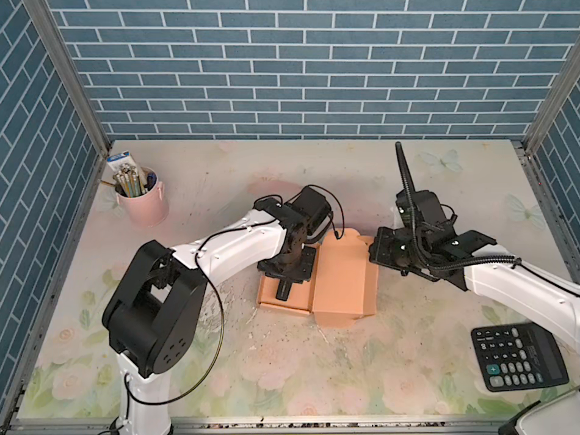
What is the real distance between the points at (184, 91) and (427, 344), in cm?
81.5
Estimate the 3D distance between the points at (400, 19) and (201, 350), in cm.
81.0
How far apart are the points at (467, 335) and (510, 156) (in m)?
0.553
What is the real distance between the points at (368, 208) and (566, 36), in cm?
59.8
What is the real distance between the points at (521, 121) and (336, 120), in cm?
50.1
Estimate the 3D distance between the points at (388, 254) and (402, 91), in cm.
50.6
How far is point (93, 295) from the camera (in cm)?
95.6
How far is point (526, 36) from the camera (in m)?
1.025
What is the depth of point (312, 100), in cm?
115.8
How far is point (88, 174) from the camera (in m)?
1.216
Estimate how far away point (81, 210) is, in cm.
115.5
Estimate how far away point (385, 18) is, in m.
0.987
